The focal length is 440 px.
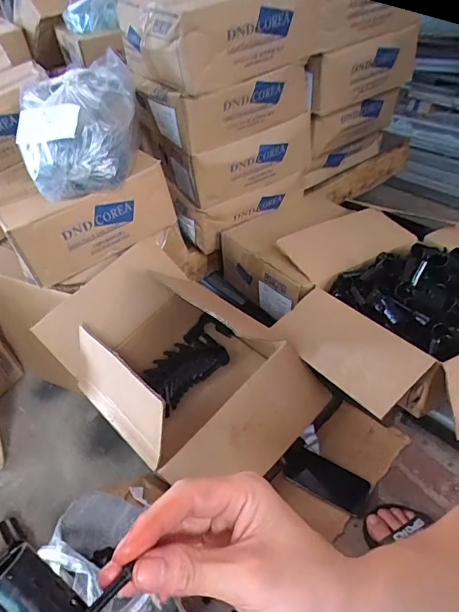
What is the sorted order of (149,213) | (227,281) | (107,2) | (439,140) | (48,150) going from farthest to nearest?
(439,140)
(107,2)
(227,281)
(149,213)
(48,150)

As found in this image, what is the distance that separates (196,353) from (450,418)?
1.672ft

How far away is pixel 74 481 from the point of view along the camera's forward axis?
2.763ft

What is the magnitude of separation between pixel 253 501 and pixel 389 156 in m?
1.23

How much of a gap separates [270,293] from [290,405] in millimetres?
281

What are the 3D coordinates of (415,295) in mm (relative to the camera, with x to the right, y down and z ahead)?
(327, -19, 772)

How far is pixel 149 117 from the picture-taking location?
3.407 feet

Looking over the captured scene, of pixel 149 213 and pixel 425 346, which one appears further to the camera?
pixel 149 213

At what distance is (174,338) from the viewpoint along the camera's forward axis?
1.00 metres

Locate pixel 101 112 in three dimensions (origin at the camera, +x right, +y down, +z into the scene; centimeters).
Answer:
(-23.8, -35.8, 81.1)

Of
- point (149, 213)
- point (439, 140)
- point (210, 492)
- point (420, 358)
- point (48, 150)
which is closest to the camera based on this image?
point (210, 492)

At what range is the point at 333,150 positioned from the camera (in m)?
1.15

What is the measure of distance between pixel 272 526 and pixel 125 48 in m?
1.07

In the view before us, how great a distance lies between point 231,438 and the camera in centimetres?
74.2

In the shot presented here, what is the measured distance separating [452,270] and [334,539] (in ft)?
1.68

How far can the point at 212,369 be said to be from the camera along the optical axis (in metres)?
0.94

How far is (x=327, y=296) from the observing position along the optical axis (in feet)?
2.75

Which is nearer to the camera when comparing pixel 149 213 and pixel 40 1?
pixel 149 213

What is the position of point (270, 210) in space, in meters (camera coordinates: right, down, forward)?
(0.105, -0.246, 1.125)

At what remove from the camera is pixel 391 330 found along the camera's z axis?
766mm

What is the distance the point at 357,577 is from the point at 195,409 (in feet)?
2.26

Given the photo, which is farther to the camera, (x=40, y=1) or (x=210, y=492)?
(x=40, y=1)

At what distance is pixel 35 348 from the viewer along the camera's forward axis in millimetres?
1056
